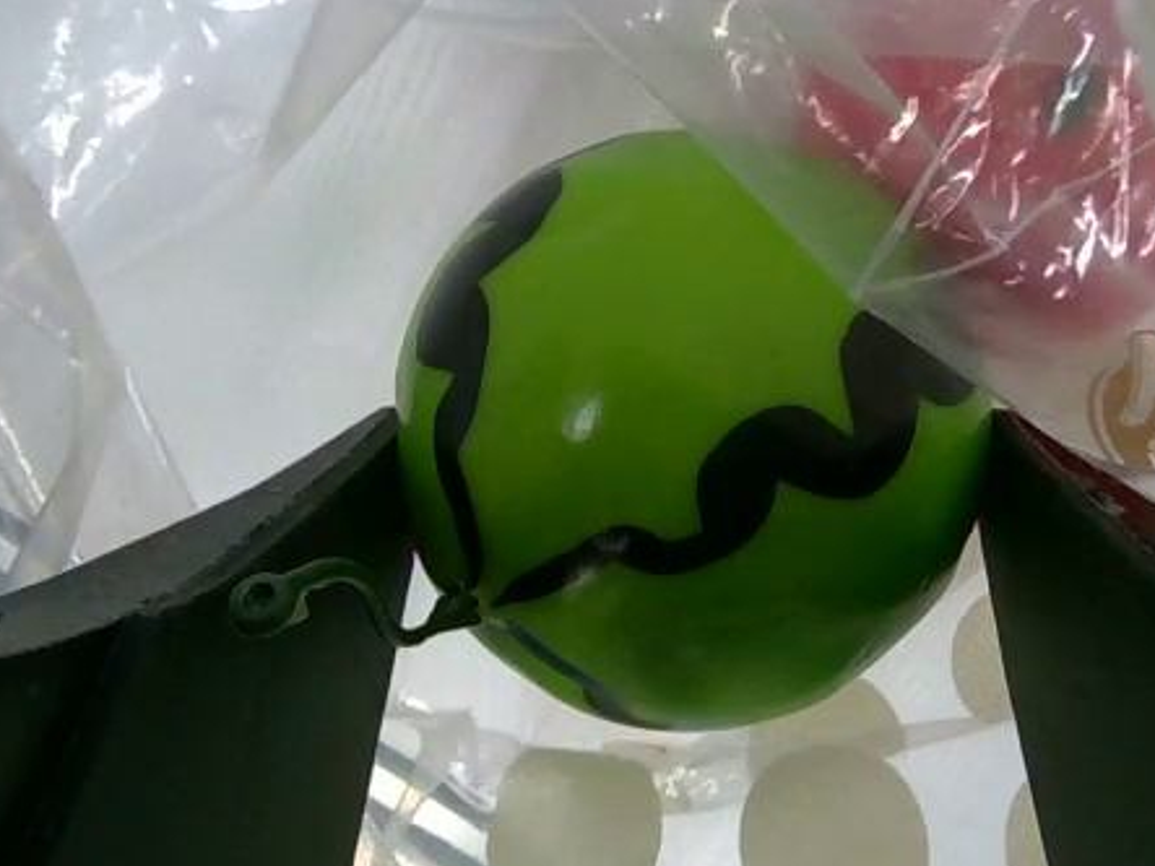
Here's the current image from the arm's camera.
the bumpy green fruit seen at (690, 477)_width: 7.0 centimeters.
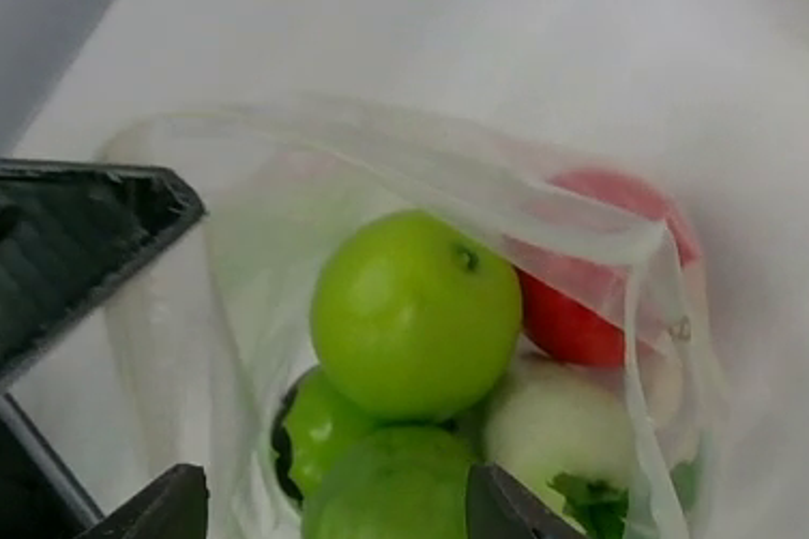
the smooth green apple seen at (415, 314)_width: 7.7 centimeters.
